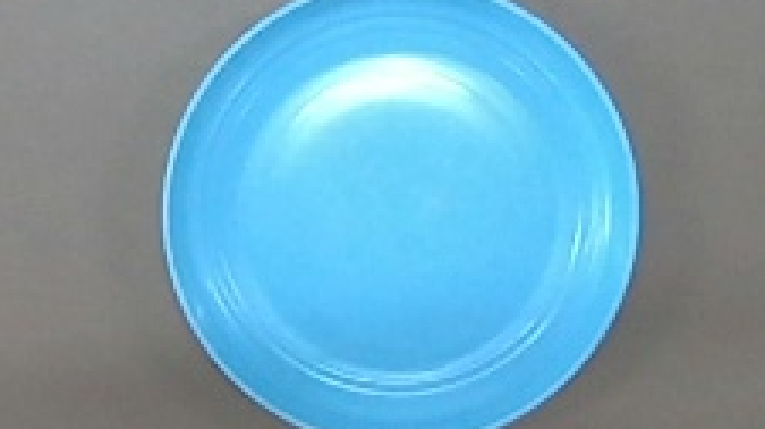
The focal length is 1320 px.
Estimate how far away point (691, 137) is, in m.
0.57
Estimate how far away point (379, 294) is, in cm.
56.9
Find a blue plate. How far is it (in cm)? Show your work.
Location: (399, 185)
Endpoints: (164, 212), (637, 212)
Apparent size = 637 - 164 = 473 px
Physical size ~ 19.6 cm
Depth = focal length * physical size / apparent size = 1320 * 19.6 / 473 = 54.7 cm
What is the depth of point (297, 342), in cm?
56.9
